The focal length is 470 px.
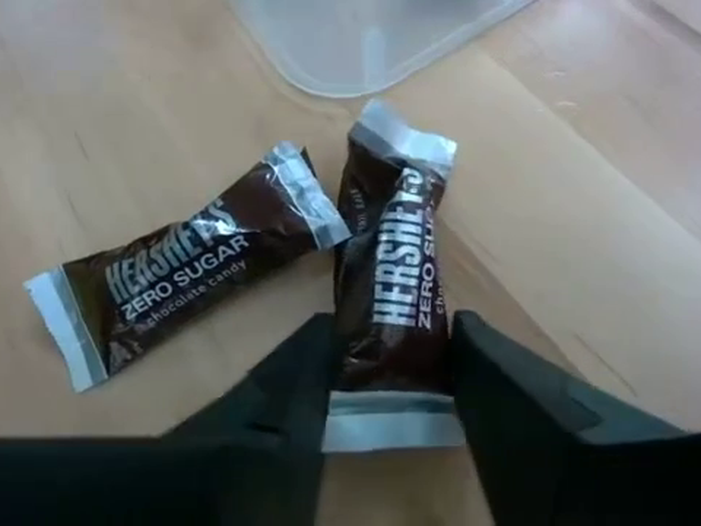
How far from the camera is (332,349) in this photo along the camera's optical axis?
9.7 centimetres

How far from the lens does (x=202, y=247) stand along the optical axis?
4.11 inches

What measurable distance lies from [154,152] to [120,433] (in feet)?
0.248

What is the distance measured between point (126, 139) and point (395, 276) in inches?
3.69

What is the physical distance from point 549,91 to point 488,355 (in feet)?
0.276

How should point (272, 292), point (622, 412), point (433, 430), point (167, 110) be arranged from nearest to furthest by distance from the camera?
point (622, 412), point (433, 430), point (272, 292), point (167, 110)

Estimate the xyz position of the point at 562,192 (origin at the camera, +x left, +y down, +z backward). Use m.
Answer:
(-0.054, -0.018, -0.119)

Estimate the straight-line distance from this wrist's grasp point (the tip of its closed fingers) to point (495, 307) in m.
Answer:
0.023

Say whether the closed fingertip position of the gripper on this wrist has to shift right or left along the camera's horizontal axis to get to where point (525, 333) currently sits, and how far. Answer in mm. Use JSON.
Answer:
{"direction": "right", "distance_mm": 28}

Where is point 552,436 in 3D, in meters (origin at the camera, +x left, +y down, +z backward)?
(-0.028, 0.024, -0.064)

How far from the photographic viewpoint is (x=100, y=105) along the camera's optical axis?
0.470 feet

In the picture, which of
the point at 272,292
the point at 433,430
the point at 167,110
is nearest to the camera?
the point at 433,430

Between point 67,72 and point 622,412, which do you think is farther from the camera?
point 67,72

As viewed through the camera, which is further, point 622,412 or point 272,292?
point 272,292

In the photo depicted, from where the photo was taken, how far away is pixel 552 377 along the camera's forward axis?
75 mm

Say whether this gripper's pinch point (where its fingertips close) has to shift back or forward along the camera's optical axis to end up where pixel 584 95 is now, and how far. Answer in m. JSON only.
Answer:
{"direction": "forward", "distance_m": 0.019}

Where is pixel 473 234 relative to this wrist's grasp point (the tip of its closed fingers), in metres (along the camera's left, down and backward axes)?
(-0.019, -0.025, -0.009)

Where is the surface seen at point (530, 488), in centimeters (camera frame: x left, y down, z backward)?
(-2.7, 3.4, -7.1)

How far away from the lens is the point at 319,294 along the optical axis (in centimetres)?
11.6

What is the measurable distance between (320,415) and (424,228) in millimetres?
44

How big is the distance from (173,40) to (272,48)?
0.034 meters

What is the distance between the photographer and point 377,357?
9.3cm

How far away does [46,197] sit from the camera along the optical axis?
0.134m

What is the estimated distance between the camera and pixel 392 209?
0.329 ft

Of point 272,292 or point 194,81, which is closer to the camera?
point 272,292

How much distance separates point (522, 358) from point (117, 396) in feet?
0.302

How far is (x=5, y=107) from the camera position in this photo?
0.147 metres
